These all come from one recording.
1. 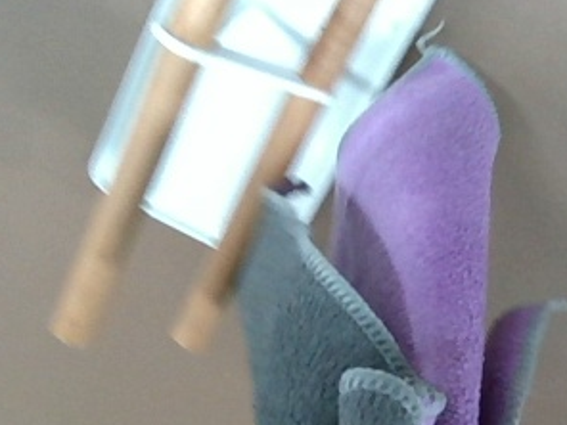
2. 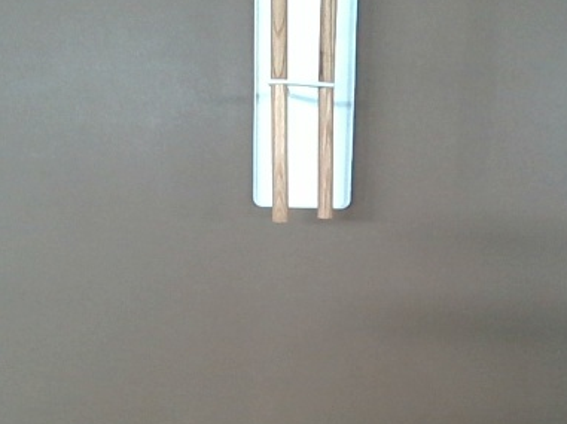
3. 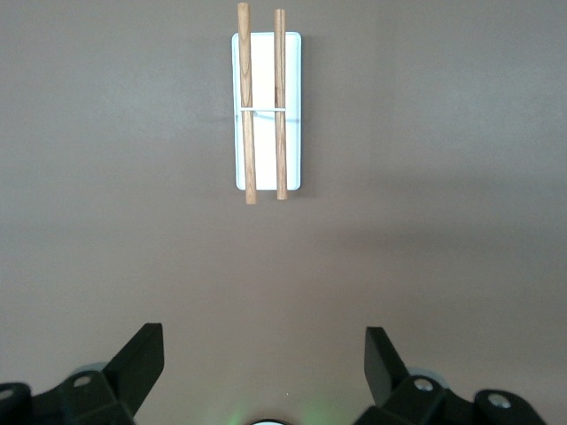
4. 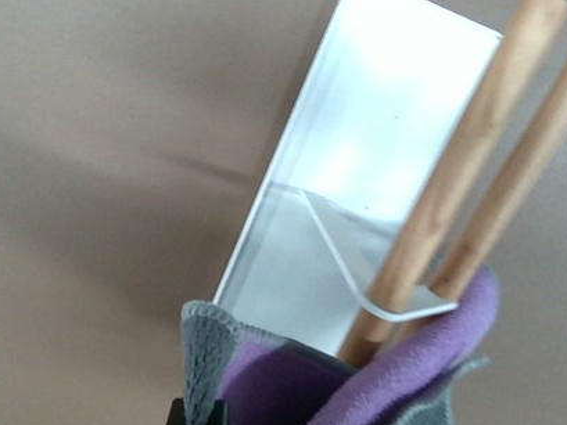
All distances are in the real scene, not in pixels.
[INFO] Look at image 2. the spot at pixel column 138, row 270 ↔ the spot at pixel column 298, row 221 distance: 194 millimeters
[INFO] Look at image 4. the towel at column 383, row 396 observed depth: 204 millimeters
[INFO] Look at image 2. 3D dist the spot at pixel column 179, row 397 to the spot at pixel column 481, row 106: 476 millimeters
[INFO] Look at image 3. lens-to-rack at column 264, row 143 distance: 553 millimeters
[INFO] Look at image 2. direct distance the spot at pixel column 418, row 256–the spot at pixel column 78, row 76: 422 millimeters
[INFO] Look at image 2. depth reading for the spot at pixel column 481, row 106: 611 millimeters
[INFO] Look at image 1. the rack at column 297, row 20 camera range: 360 millimeters
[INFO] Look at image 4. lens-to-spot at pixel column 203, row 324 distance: 142 millimeters
